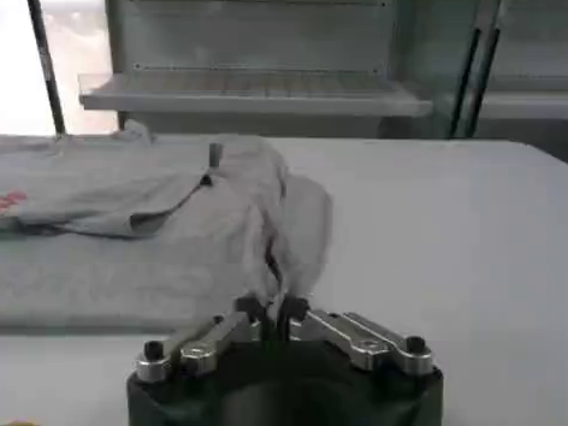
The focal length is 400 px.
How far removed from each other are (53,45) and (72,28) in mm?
107

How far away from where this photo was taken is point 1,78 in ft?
5.079

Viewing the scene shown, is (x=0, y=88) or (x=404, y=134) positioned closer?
(x=404, y=134)

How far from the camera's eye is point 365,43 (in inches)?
52.26

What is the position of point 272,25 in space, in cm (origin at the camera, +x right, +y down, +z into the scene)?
(-3.9, -60.0, 129.1)

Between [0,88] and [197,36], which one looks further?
[0,88]

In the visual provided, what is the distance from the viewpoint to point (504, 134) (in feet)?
4.893

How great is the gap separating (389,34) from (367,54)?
0.290 feet

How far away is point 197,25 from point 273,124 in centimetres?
39.9

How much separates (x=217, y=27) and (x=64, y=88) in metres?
0.727

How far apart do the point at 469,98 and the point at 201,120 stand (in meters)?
0.844

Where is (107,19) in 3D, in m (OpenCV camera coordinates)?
(-0.565, -0.616, 1.250)

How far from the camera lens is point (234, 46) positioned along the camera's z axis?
4.305 feet

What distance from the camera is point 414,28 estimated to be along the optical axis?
1222 mm

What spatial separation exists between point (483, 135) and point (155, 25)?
47.19 inches

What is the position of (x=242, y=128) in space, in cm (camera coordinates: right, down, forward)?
(-14.8, -29.6, 140.1)

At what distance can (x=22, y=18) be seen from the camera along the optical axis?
1.441m

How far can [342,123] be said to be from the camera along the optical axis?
140.8 centimetres

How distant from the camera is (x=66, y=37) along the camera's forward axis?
147.1 cm

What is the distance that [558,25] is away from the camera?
1.341m
